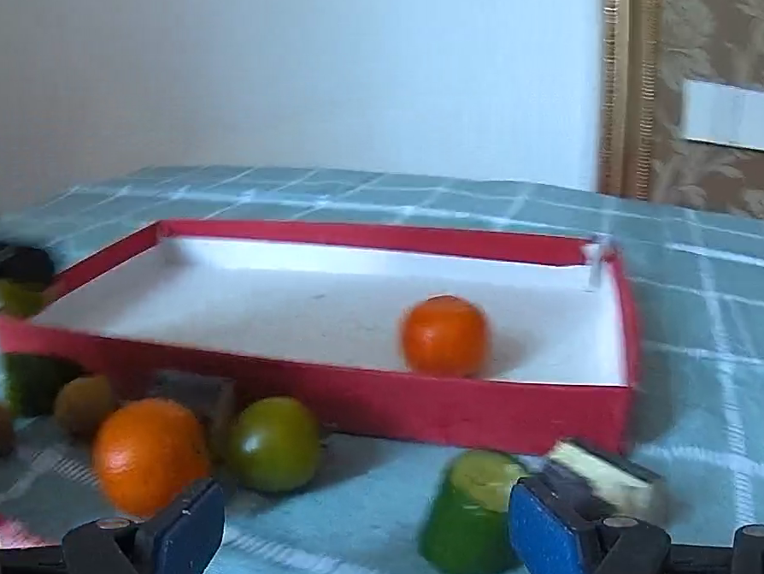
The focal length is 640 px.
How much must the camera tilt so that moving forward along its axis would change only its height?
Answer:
69°
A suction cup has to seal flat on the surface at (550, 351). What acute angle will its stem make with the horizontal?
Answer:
88°
